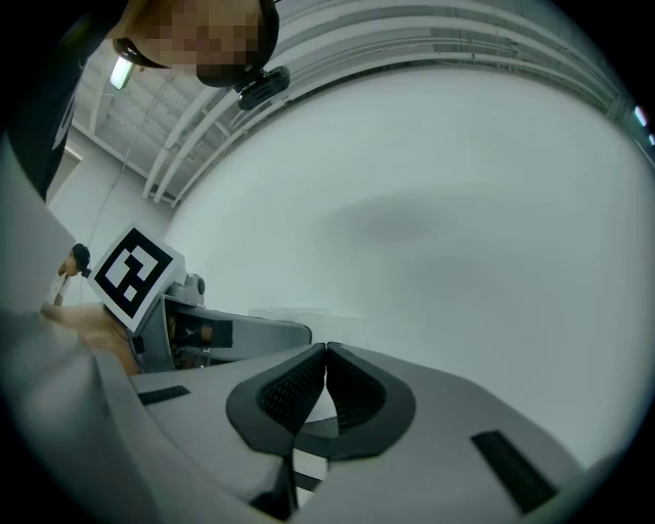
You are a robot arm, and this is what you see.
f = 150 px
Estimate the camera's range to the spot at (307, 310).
~8in.

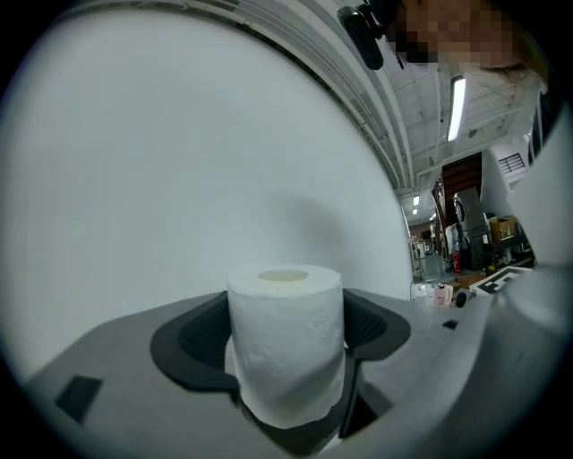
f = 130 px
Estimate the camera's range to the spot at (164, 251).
~4in.

